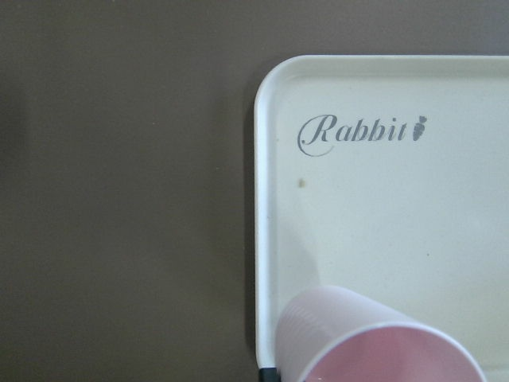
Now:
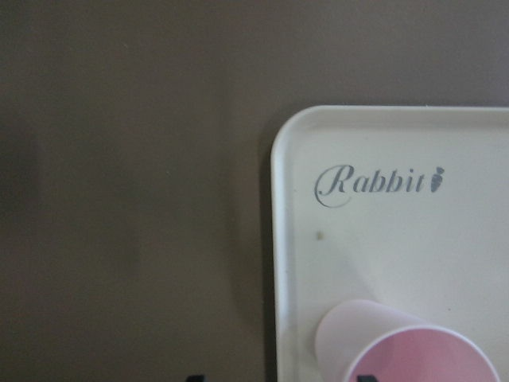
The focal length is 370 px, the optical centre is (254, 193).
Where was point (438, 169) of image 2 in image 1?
[421, 118]
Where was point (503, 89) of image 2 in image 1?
[488, 38]
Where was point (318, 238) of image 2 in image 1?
[300, 185]
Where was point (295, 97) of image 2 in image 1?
[279, 47]
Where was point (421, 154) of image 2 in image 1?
[404, 104]
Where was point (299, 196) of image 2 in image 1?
[282, 145]
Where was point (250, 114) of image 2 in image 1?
[234, 64]
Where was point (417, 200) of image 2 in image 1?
[399, 149]
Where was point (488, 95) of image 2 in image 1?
[473, 45]
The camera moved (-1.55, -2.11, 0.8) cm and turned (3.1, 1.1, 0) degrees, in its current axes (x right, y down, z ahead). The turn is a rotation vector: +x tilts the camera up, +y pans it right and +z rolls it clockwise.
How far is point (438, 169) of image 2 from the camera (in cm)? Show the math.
In image 1: (421, 118)
Lens distortion: small
Without the rotation = (421, 118) rotated by (-3.1, -1.1, 0) degrees = (411, 139)
Disparity in y = 139 − 169 = -30 px
Pixels from centre = 139 − 193 = -54 px
Depth = (focal length × move down − pixels from centre × move ahead) ÷ disparity = (370 × (-2.11) − (-54) × 0.8) ÷ (-30) = (-780.7 − (-43.2)) ÷ (-30) = -737.5 ÷ (-30) = 24.6 cm
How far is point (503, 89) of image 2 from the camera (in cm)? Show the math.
In image 1: (488, 38)
Lens distortion: small
Without the rotation = (488, 38) rotated by (-3.1, -1.1, 0) degrees = (474, 63)
Disparity in x = 474 − 503 = -29 px
Pixels from centre = 474 − 254 = 220 px
Depth = (focal length × move right − pixels from centre × move ahead) ÷ disparity = (370 × (-1.55) − 220 × 0.8) ÷ (-29) = (-573.5 − 176) ÷ (-29) = -749.5 ÷ (-29) = 25.8 cm
